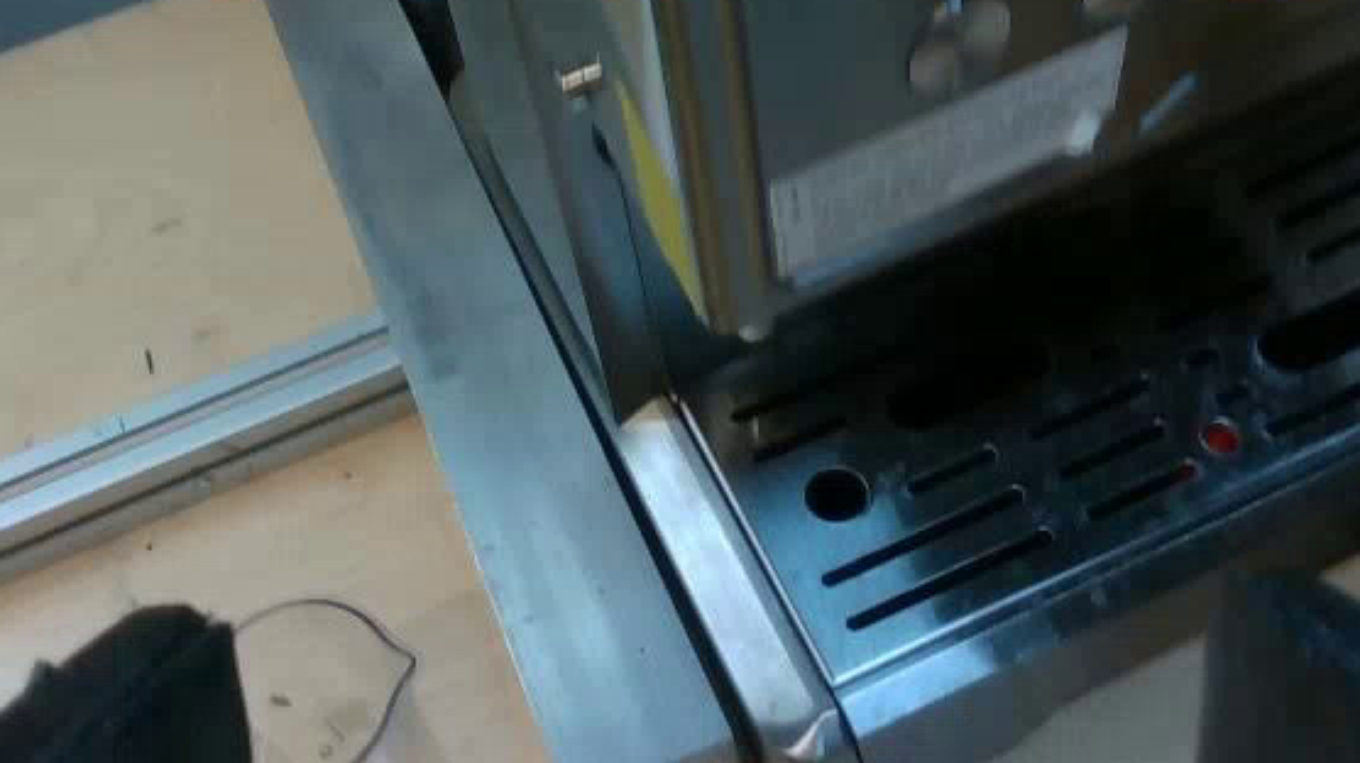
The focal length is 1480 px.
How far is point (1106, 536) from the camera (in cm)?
43.0
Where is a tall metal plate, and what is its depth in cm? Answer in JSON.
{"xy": [490, 409], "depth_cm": 48.5}
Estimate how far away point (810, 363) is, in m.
0.474
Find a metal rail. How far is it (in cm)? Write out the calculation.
Location: (123, 458)
Edges: (108, 424), (148, 518)
Size in pixels = √((148 − 108)² + (518 − 424)²) = 102 px
Actual size ≈ 3.6 cm
Depth = focal length × actual size / size in pixels = 1480 × 3.6 / 102 = 52.2 cm
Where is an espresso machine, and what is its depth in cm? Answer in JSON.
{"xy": [930, 67], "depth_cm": 24.0}
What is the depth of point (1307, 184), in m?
0.491
